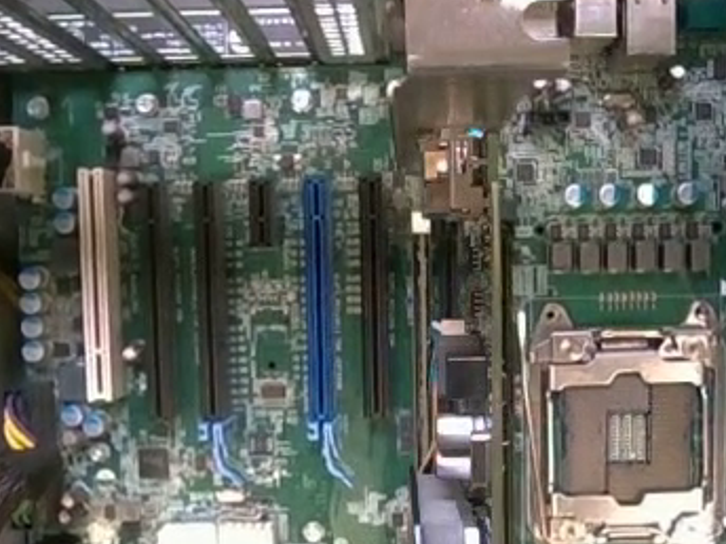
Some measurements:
**Question:** Let me know the depth of the gpu at (461, 420).
[1] 9.1 centimeters
[2] 16.9 centimeters
**Answer:** 2

**Question:** Let me know the depth of the socket at (623, 443).
[1] 30.8 centimeters
[2] 47.4 centimeters
**Answer:** 1

**Question:** Let me know the depth of the point at (245, 441).
[1] 20.7 centimeters
[2] 48.8 centimeters
[3] 31.8 centimeters
**Answer:** 3

**Question:** Let me know the depth of the point at (678, 464).
[1] 30.8 centimeters
[2] 14.5 centimeters
**Answer:** 1

**Question:** Let me know the depth of the point at (140, 22).
[1] 229.8 centimeters
[2] 26.4 centimeters
[3] 54.3 centimeters
[4] 111.7 centimeters
**Answer:** 2

**Question:** Let me know the depth of the point at (372, 165).
[1] 31.4 centimeters
[2] 19.5 centimeters
[3] 50.5 centimeters
[4] 81.2 centimeters
**Answer:** 1

**Question:** the camera and the point at (357, 209) less than 10 centimeters apart?
[1] Yes
[2] No
**Answer:** 2

**Question:** The socket at (623, 443) to the gpu at (461, 420), how far?
[1] 25.5 centimeters
[2] 39.8 centimeters
[3] 16.3 centimeters
[4] 10.5 centimeters
**Answer:** 3

